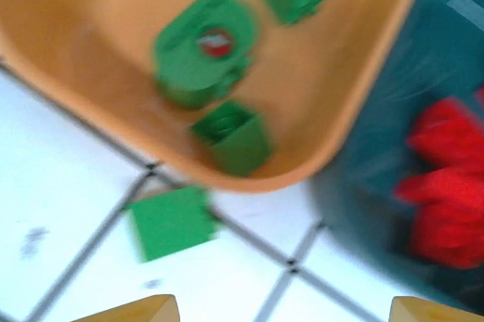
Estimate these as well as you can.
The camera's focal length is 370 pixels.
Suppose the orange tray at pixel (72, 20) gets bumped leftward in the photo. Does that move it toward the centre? no
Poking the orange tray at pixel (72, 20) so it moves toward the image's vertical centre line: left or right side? left
